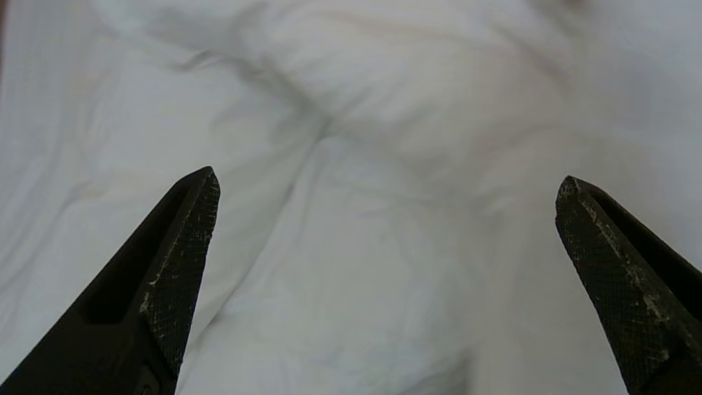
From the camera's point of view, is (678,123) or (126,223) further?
(126,223)

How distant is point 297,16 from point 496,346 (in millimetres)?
357

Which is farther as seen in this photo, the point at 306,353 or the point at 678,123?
the point at 306,353

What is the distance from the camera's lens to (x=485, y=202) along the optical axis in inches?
17.28

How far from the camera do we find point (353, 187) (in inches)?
20.34

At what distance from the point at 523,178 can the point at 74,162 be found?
1.700 ft

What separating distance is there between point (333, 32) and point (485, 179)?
0.664 ft

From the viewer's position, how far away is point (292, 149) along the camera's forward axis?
562 mm

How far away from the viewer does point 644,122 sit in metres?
0.39

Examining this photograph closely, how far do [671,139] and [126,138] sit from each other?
1.823 ft

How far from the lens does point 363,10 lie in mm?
386

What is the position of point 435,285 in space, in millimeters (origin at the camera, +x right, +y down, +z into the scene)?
(84, 89, 449)

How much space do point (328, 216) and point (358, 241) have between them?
0.164ft

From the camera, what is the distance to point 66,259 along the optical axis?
1.734 feet

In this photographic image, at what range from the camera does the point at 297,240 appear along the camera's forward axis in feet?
1.76

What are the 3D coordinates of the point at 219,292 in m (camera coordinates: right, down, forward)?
(-0.171, 0.123, 0.574)

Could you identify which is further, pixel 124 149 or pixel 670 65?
pixel 124 149

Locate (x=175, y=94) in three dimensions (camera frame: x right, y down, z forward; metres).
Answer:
(-0.203, -0.118, 0.516)

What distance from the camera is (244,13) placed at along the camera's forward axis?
0.39 meters

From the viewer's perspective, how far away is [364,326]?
474mm

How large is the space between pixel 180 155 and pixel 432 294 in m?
0.32
